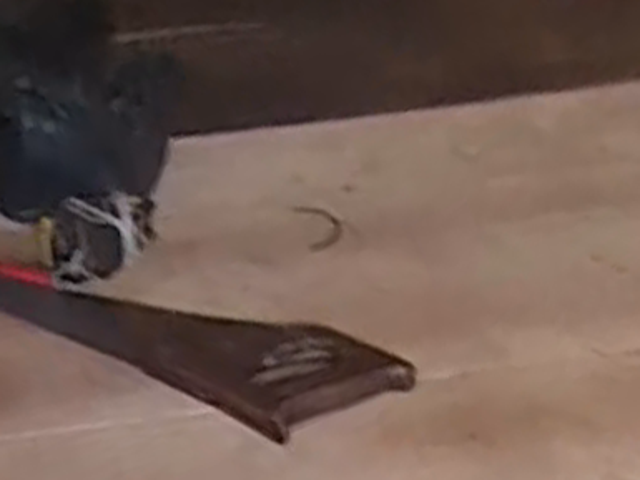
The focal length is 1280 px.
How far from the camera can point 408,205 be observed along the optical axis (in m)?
1.16

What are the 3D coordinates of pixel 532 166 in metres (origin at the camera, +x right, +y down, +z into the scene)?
(0.197, -0.068, 1.191)

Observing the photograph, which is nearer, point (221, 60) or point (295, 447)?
point (295, 447)

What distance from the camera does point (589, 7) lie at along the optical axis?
162.3 cm

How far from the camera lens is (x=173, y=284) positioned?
3.508 ft

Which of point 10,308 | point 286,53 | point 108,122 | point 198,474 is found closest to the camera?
point 198,474

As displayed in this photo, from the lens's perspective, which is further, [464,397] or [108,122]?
[108,122]

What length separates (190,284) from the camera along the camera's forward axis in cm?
105.8

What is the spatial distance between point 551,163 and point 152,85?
37.6 centimetres

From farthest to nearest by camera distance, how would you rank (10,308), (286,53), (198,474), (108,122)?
(286,53) > (108,122) > (10,308) > (198,474)

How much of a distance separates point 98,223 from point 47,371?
0.503 ft

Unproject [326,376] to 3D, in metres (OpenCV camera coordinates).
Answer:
(0.005, 0.101, 0.946)

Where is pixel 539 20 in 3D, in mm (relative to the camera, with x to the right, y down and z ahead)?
(266, -267, 1564)

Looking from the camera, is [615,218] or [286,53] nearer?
[615,218]

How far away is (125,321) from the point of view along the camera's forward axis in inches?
39.96

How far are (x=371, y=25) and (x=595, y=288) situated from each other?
51.3cm

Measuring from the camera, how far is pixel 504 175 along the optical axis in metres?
1.18

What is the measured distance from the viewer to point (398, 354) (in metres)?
0.98

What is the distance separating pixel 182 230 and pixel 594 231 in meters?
0.35

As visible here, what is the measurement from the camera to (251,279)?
3.468 feet

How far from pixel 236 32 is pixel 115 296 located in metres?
0.40

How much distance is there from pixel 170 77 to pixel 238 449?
0.42m

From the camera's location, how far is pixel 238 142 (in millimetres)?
1242
